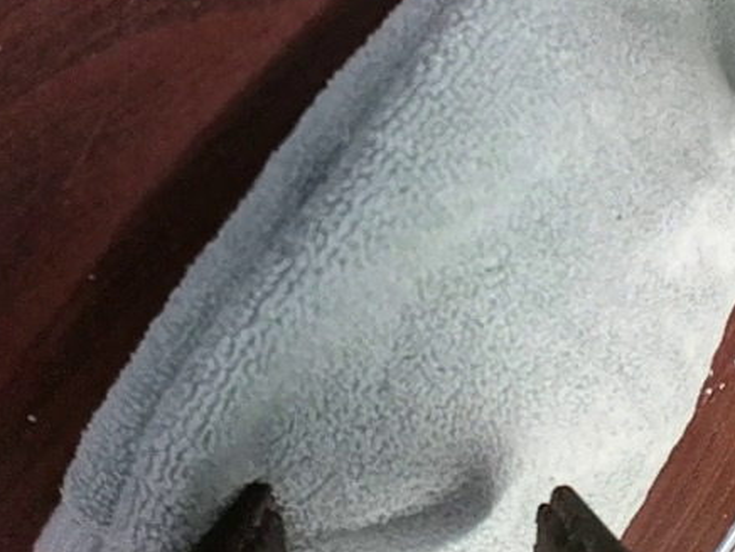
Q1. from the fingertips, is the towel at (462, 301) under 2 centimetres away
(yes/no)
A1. No.

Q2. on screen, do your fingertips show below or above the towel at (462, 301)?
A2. Below.

